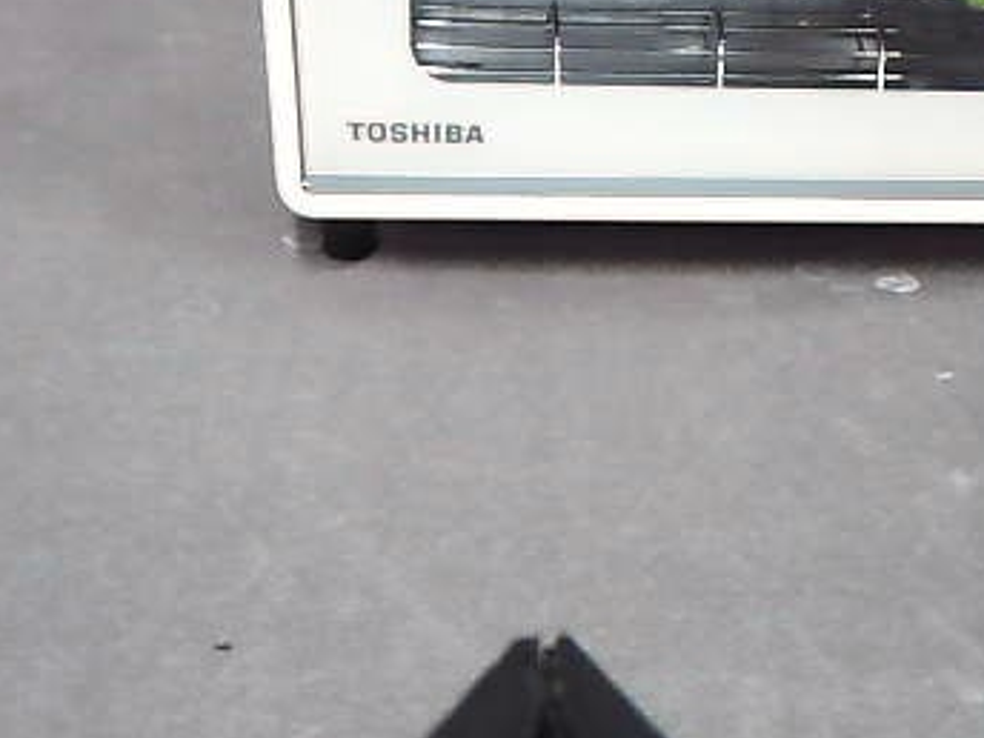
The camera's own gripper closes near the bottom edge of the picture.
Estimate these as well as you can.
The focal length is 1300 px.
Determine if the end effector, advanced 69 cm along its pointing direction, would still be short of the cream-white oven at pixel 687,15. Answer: Nope.
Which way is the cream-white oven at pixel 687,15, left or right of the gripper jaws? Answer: right
